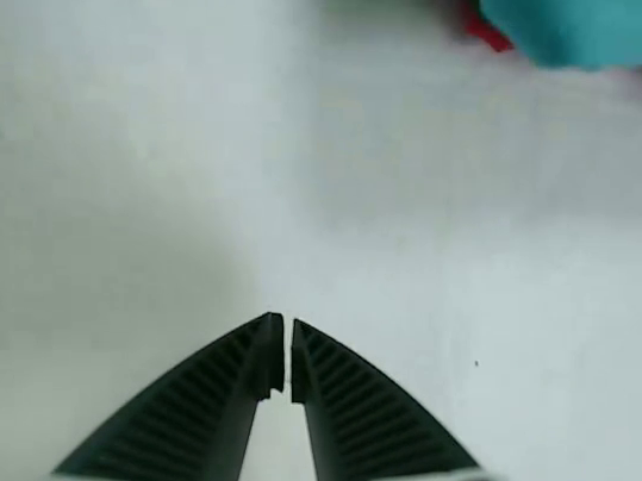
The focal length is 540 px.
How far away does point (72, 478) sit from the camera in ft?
0.250

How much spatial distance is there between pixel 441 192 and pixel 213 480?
0.324 feet

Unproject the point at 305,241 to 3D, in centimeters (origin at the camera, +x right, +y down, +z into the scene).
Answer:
(-0.4, 0.0, 15.0)

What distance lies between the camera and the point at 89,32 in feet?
0.474

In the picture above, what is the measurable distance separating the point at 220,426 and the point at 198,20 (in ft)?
0.352

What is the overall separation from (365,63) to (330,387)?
0.090 meters

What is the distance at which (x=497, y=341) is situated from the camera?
6.08 inches

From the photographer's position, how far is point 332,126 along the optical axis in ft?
0.490

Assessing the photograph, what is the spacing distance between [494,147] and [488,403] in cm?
7.3

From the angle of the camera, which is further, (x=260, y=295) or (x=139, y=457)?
(x=260, y=295)

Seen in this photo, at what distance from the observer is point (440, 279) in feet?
0.501

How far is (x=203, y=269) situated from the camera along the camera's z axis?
0.148 m

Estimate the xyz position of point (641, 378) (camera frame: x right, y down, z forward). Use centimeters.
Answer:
(9.3, 4.0, 15.7)

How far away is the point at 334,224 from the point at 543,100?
68mm

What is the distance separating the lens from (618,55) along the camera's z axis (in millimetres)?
86

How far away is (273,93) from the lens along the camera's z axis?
0.485ft

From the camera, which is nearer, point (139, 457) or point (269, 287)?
point (139, 457)

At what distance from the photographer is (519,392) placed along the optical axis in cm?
15.5

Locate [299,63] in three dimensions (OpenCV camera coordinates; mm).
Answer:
(-6, -48, 148)

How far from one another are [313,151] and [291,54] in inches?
1.06
